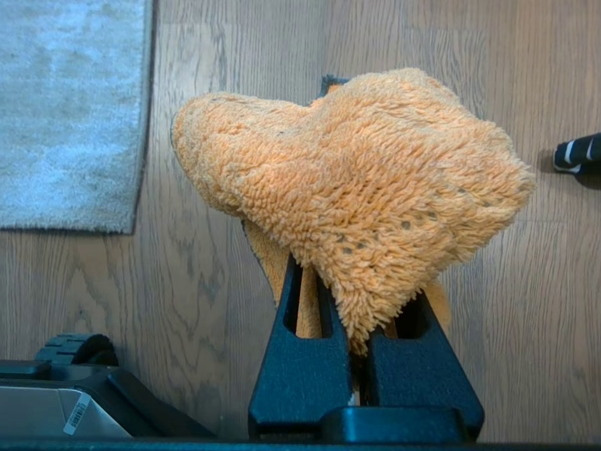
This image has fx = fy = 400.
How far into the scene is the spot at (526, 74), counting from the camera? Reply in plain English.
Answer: 62.0 cm.
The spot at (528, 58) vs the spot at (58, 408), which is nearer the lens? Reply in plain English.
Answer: It's the spot at (58, 408).
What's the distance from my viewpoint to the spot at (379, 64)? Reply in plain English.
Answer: The camera is 62.6 cm from the spot at (379, 64).
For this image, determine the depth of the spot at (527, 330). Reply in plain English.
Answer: Somewhere near 59.7 cm.
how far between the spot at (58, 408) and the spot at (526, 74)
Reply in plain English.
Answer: About 75.3 cm apart.
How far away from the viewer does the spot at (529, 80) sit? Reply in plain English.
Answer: 61.9 cm from the camera.
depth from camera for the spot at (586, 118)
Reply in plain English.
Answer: I'd estimate 61.4 cm.
